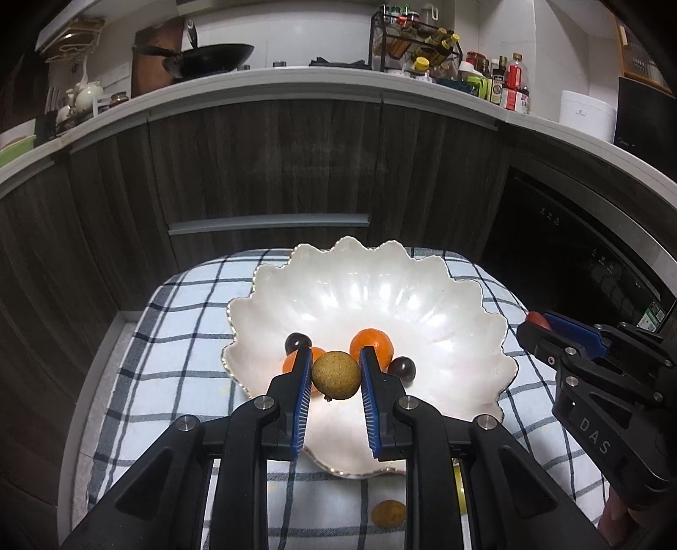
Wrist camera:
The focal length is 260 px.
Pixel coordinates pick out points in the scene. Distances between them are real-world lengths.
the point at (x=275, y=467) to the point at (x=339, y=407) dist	8.3 cm
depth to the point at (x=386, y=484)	17.3 cm
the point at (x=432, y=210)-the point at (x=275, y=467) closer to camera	The point at (x=275, y=467)
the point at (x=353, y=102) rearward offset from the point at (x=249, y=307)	23.7 cm
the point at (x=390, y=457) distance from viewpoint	6.1 cm
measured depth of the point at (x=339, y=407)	22.7 cm
